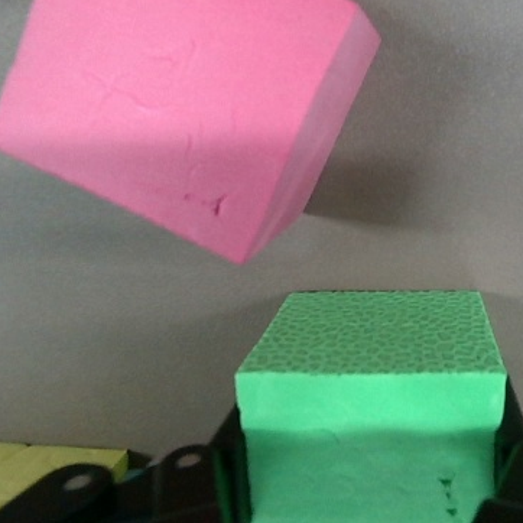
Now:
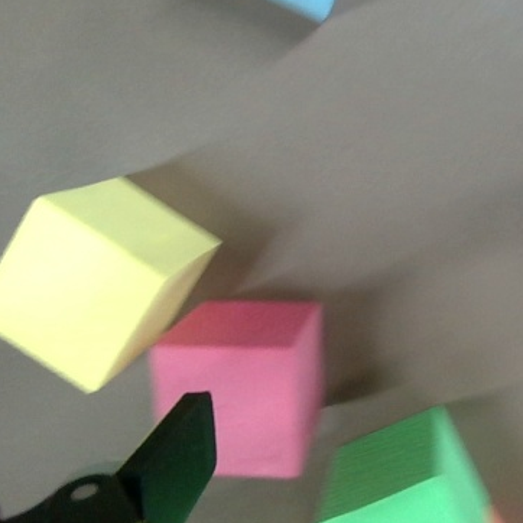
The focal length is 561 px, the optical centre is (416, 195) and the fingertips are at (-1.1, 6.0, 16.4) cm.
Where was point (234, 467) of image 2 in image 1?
[144, 199]
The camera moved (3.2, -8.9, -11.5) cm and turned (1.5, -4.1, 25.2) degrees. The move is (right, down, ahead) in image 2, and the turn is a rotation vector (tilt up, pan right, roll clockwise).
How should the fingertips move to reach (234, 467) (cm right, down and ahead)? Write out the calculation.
Match in image 1: (144, 199)
Lens distortion: small
Without the rotation = (144, 199) rotated by (-1.5, 4.1, -25.2) degrees = (220, 317)
Disparity in y = 317 - 467 = -150 px
Pixels from centre = 317 - 195 = 122 px
Depth = (focal length * move down - pixels from centre * move ahead) / disparity = (561 * (-8.9) - 122 * (-11.5)) / (-150) = (-4992.9 - (-1403)) / (-150) = -3589.9 / (-150) = 23.9 cm
Right of the camera = (x - centre x) * depth / focal length = (234 - 416) * 23.9 / 561 = -7.8 cm
Down from the camera = (y - centre y) * depth / focal length = (467 - 195) * 23.9 / 561 = 11.6 cm
Offset = (right, down, depth) - fingertips = (-7.8, 11.6, 23.9) - (-1.1, 6.0, 16.4) = (-6.7, 5.6, 7.5) cm
Between the fingers? no
